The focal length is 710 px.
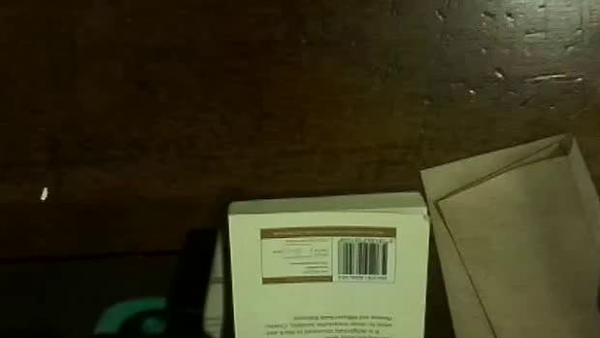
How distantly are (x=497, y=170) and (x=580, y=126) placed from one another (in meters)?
0.059

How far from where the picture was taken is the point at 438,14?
441 mm

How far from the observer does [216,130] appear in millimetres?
456

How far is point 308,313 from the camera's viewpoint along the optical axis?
1.550 ft

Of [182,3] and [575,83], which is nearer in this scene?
[182,3]

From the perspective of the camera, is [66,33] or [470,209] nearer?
[66,33]

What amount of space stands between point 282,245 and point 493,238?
5.80 inches

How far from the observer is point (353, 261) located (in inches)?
18.14

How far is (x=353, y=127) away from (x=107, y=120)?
158 millimetres

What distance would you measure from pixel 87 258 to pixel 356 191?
0.611 feet

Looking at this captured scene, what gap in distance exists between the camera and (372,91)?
454 mm

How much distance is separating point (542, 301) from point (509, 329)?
0.101 feet

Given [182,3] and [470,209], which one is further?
[470,209]

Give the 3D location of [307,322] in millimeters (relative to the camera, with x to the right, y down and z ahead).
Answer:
(5, 103, 474)

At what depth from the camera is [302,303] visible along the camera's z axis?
1.540 ft

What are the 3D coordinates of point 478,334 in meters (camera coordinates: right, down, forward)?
(0.127, 0.119, 0.513)

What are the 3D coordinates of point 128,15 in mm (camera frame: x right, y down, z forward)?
(-104, -94, 430)

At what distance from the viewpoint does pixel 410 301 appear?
470 millimetres

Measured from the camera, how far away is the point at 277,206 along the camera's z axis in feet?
1.512

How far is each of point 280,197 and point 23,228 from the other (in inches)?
6.73

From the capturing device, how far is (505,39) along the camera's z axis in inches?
17.68
